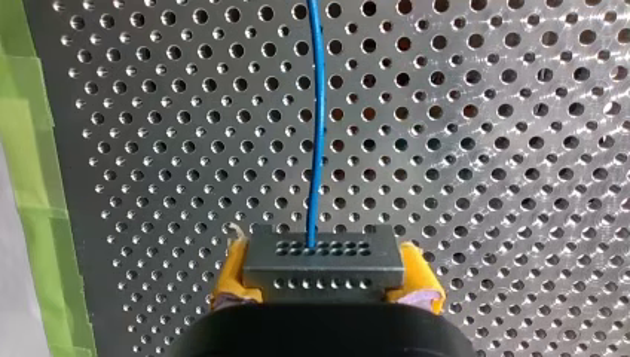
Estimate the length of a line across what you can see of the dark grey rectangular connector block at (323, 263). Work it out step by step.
True size ~ 4.2 cm
Edges: (245, 263), (401, 263)
Apparent size = 401 - 245 = 156 px
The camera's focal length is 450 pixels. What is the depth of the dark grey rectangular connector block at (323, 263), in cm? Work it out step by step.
Depth = focal length * true size / apparent size = 450 * 4.2 / 156 = 12.1 cm
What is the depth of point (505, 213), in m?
0.29
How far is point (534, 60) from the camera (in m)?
0.26
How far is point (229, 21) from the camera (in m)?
0.27
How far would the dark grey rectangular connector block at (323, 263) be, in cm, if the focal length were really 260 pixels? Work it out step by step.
Depth = focal length * true size / apparent size = 260 * 4.2 / 156 = 7.0 cm
